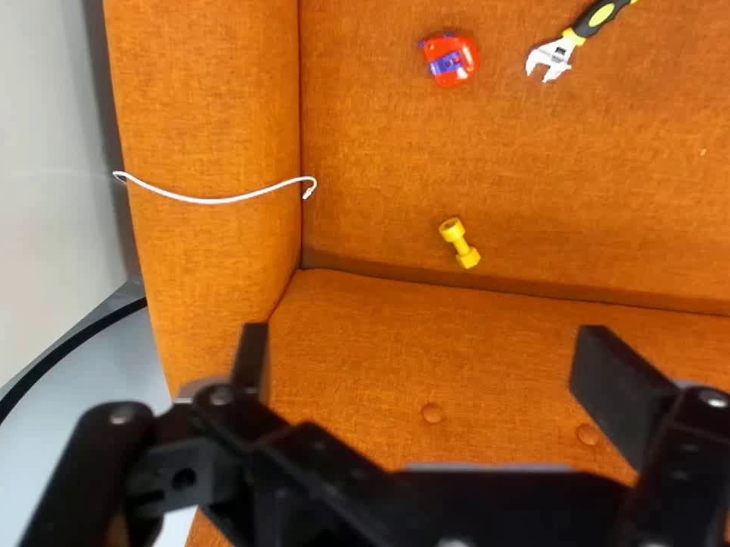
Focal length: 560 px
Operator: Determine whether the surface at (478, 138) is located at a distance greater than 400 millimeters from the camera. Reply YES or NO.
Robot: YES.
Operator: Compute the depth of the surface at (26, 430) in camera coordinates. No need to be exact.
Robot: 860 millimeters.
Operator: How distant is the surface at (333, 368) from the surface at (303, 26)? No need to be exact.
Robot: 390 millimeters.
Operator: Range to the surface at (303, 26)? No need to be exact.
Robot: 632 millimeters.
